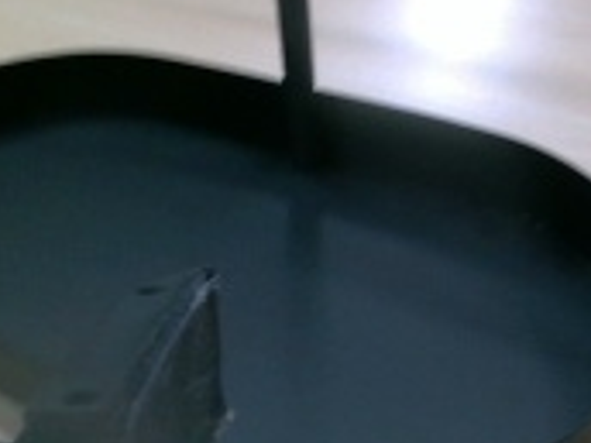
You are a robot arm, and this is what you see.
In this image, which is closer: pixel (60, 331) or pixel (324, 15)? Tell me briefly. Pixel (60, 331) is nearer.
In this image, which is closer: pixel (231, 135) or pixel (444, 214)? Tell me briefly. Pixel (444, 214) is nearer.
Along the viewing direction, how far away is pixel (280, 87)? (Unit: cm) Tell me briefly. 30 cm, roughly.
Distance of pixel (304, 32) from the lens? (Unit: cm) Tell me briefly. 27 cm, roughly.
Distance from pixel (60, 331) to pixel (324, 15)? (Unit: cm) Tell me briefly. Close to 30 cm.
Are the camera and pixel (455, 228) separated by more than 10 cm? Yes
